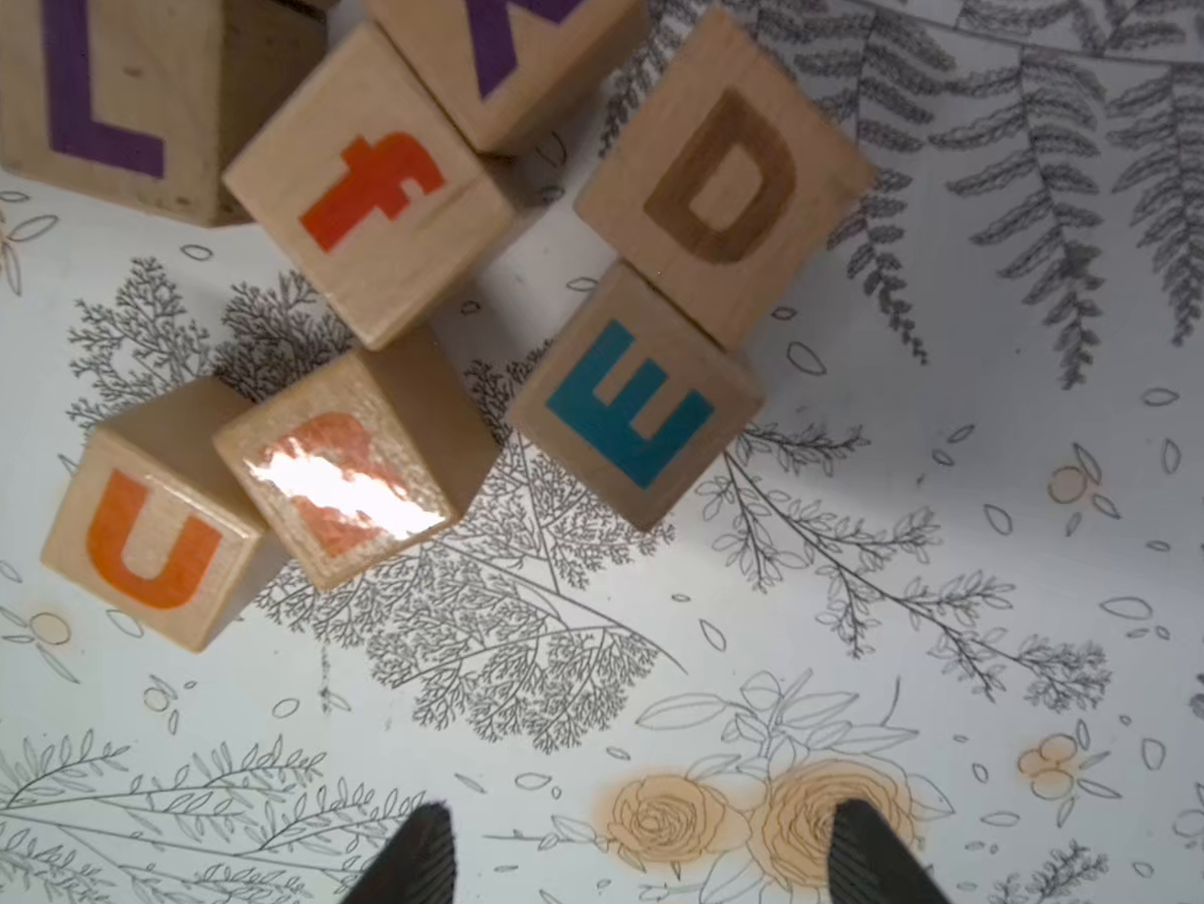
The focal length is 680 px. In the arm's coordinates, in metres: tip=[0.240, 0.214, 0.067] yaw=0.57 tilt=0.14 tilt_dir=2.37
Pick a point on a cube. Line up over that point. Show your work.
Cube: pixel (390, 211)
Spot straight below the gripper: (646, 614)
Error right in the picture ≈ -0.035 m
Error up in the picture ≈ 0.077 m
Picture right, in the arm's axes = (cos(yaw), sin(yaw)) = (cos(0.57), sin(0.57)) = (0.842, 0.540)
Picture up, in the arm's axes = (-sin(yaw), cos(yaw)) = (-0.540, 0.842)
Move = error right × picture right + error up × picture up = -0.035 × (0.842, 0.540) + 0.077 × (-0.540, 0.842) = (-0.071, 0.046) m
Target = tip + move = (0.240, 0.214) + (-0.071, 0.046) = (0.169, 0.260) m
Length of the move = √((-0.071)² + 0.046²) = 0.085 m
Lined up to begin with (within 0.02 m)? 0.085 ≥ 0.02, so no
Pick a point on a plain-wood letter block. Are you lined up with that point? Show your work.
Plain-wood letter block: pixel (728, 182)
Spot straight below the gripper: (646, 614)
Error right in the picture ≈ 0.011 m
Error up in the picture ≈ 0.081 m
Picture right, in the arm's axes = (cos(yaw), sin(yaw)) = (cos(0.57), sin(0.57)) = (0.842, 0.540)
Picture up, in the arm's axes = (-sin(yaw), cos(yaw)) = (-0.540, 0.842)
Move = error right × picture right + error up × picture up = 0.011 × (0.842, 0.540) + 0.081 × (-0.540, 0.842) = (-0.034, 0.074) m
Target = tip + move = (0.240, 0.214) + (-0.034, 0.074) = (0.206, 0.288) m
Length of the move = √((-0.034)² + 0.074²) = 0.081 m
Lined up (within 0.02 m)? 0.081 ≥ 0.02, so no
